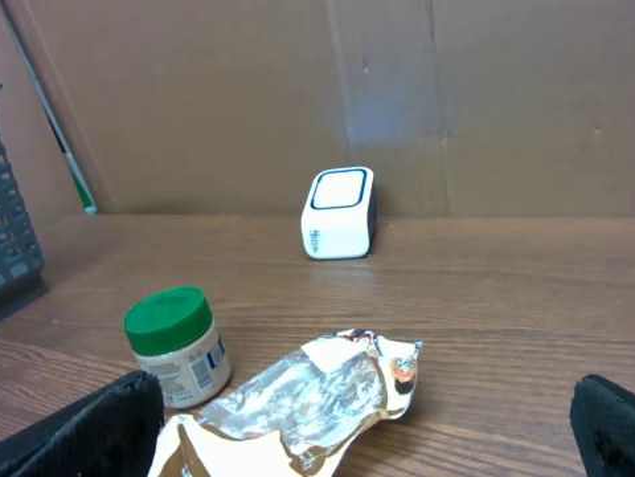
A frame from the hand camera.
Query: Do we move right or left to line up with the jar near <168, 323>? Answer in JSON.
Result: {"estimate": "left"}
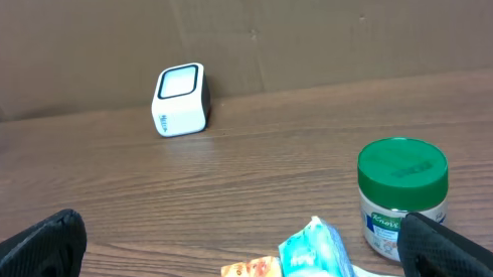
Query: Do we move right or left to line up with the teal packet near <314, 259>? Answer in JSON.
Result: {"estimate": "right"}
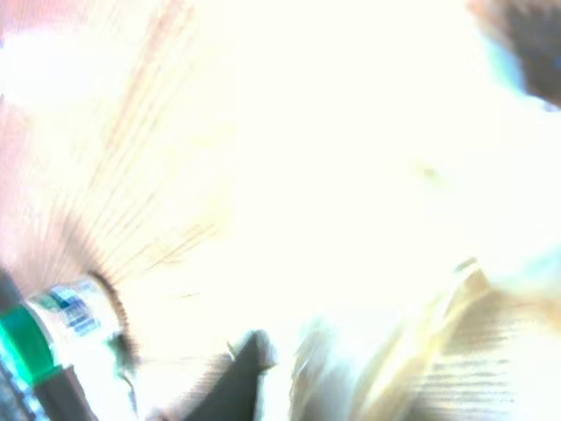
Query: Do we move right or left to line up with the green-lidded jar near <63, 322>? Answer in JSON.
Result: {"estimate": "left"}
